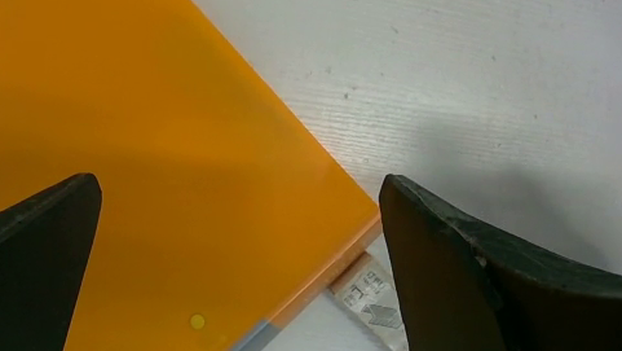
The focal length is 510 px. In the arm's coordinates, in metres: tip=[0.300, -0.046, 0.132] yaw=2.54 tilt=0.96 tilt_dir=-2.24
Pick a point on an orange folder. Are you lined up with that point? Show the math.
Orange folder: pixel (85, 149)
Going straight down, the gripper lands at: (226, 176)
Offset right in the picture ~ -0.075 m
Offset up in the picture ~ 0.015 m
Picture right, in the arm's axes = (cos(yaw), sin(yaw)) = (cos(2.54), sin(2.54)) = (-0.824, 0.566)
Picture up, in the arm's axes = (-sin(yaw), cos(yaw)) = (-0.566, -0.824)
Move = offset right * picture right + offset up * picture up = -0.075 * (-0.824, 0.566) + 0.015 * (-0.566, -0.824) = (0.053, -0.055) m
Goal = tip + move = (0.300, -0.046) + (0.053, -0.055) = (0.353, -0.101) m
Length of the move = sqrt(0.053**2 + (-0.055)**2) = 0.076 m
Lined up (within 0.02 m)? 0.076 >= 0.02, so no
